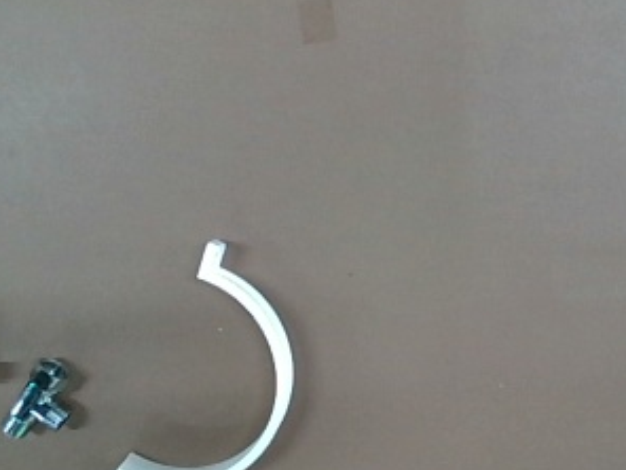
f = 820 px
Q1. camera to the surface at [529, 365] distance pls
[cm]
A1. 55.6 cm.

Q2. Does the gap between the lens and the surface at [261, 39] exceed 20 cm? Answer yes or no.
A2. Yes.

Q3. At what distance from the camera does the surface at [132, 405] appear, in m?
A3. 0.600 m.

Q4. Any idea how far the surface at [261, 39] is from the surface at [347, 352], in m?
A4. 0.223 m.

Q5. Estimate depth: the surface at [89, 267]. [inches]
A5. 23.4 in.

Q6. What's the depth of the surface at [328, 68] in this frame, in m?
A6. 0.555 m.

